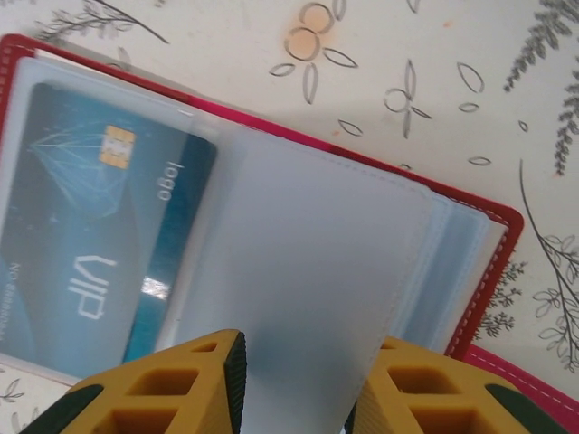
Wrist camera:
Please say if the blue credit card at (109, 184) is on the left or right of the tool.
Left
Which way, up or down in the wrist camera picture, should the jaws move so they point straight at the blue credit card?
Up
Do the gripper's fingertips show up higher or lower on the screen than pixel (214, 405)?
Higher
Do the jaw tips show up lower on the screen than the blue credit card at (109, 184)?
Yes
